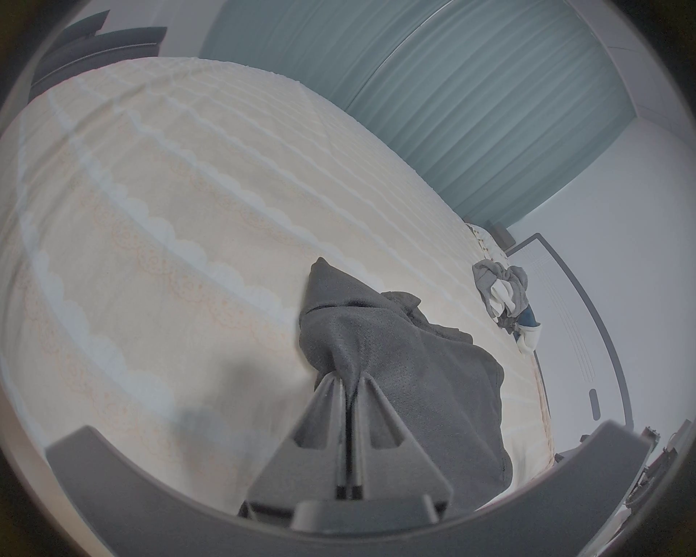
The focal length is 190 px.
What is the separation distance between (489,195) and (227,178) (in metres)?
1.855

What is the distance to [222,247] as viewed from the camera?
4.45 inches

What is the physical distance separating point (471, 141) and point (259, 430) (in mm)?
1769

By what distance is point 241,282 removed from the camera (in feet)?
0.363

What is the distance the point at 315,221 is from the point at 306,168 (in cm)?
10.9

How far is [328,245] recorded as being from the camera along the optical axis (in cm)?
17.9

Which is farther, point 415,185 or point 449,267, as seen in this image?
point 415,185

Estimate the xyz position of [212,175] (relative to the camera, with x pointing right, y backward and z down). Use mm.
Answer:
(-121, -134, -93)

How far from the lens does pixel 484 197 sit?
131.1 cm

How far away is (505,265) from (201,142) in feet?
4.196

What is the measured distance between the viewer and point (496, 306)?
43.6 cm

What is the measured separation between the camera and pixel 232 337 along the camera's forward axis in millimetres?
92

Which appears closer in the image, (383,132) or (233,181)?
(233,181)

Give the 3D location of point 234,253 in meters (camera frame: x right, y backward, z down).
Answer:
(-0.078, -0.117, -0.017)

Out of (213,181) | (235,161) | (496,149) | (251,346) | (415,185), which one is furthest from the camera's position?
(496,149)

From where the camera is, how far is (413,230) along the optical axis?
14.10 inches

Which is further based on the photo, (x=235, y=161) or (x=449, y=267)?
(x=449, y=267)

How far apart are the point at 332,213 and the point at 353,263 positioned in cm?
6.9

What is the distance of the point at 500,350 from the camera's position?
0.375m

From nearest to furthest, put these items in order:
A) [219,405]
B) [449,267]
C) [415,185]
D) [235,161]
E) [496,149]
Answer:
[219,405] < [235,161] < [449,267] < [415,185] < [496,149]

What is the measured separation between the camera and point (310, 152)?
0.890 ft

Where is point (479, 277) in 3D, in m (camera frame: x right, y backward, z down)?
(0.401, -0.500, -0.003)

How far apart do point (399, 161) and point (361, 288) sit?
99.0 centimetres
